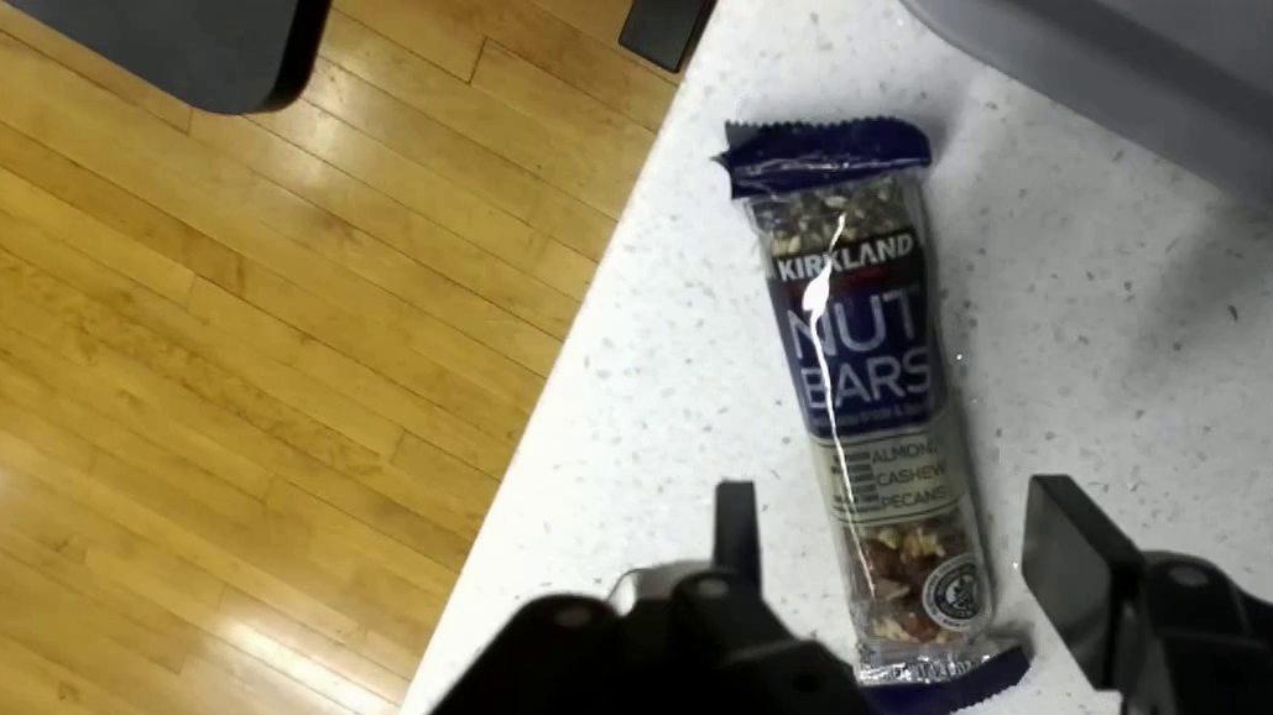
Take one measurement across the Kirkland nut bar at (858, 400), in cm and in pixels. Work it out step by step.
Physical size ≈ 14.5 cm
Endpoints: (820, 126), (898, 682)
Size in the image = sqrt((898 - 820)^2 + (682 - 126)^2) = 561 px
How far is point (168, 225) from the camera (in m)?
1.254
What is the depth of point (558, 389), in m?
0.244
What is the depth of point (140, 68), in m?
0.246
